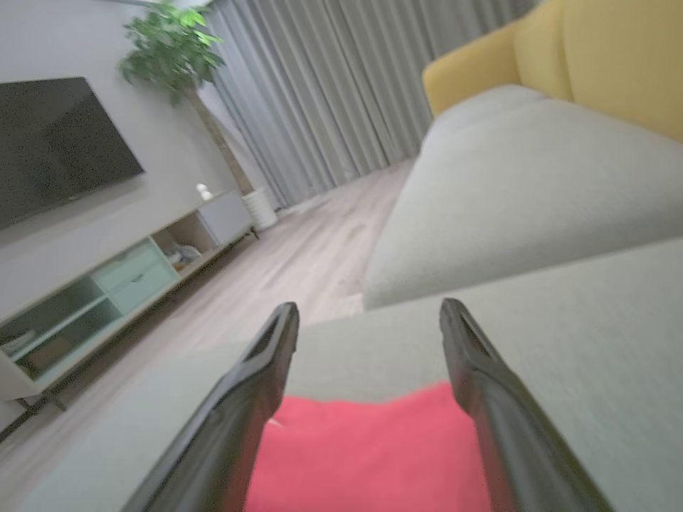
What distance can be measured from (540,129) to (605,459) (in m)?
0.875

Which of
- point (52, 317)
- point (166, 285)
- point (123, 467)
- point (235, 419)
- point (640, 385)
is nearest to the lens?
point (235, 419)

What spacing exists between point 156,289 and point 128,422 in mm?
1981

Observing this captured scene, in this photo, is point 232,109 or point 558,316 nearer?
point 558,316

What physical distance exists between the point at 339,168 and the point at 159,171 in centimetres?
173.0

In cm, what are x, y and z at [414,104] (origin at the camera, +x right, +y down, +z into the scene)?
(69.1, -142.8, 338.0)

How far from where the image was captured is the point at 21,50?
7.478 ft

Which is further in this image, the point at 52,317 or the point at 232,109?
the point at 232,109

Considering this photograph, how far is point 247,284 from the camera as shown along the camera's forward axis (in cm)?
213.7

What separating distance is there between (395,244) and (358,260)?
1036 mm

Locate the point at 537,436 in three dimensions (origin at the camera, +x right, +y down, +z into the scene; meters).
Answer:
(0.036, 0.033, 0.059)

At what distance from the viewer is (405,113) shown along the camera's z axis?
343.7 centimetres

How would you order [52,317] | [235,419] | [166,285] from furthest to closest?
[166,285]
[52,317]
[235,419]

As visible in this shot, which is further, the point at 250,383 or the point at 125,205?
the point at 125,205

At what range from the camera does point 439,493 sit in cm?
14.3

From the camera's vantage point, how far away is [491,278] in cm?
48.0

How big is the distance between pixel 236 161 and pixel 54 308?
78.67 inches

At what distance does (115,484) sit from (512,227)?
556 mm

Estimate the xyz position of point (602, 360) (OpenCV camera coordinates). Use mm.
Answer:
(163, 65, 202)

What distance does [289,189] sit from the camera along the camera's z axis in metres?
4.147

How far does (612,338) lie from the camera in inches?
8.41

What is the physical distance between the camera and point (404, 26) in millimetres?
3139

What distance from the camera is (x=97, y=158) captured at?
242.7 centimetres
